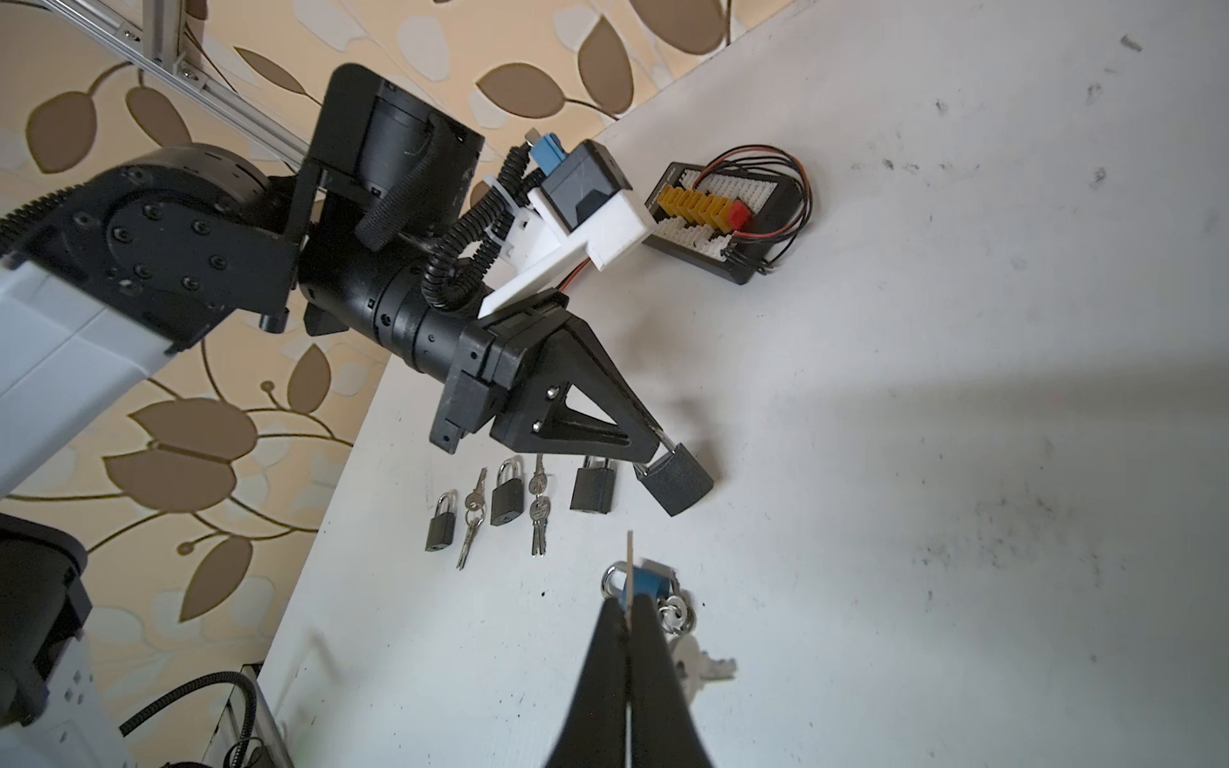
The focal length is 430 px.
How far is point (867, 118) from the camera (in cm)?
27.7
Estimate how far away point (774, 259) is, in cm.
26.7
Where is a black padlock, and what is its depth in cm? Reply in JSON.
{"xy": [509, 489], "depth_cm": 36.0}
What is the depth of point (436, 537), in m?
0.41
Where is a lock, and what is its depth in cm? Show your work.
Pixel: (441, 526)
Edges: (438, 549), (447, 492)
Size in pixels = √((447 - 438)² + (549 - 492)²) = 58 px
Actual size ≈ 5.7 cm
Distance from the camera = focal length · actual size / size in pixels = 430 · 5.7 / 58 = 42.3 cm
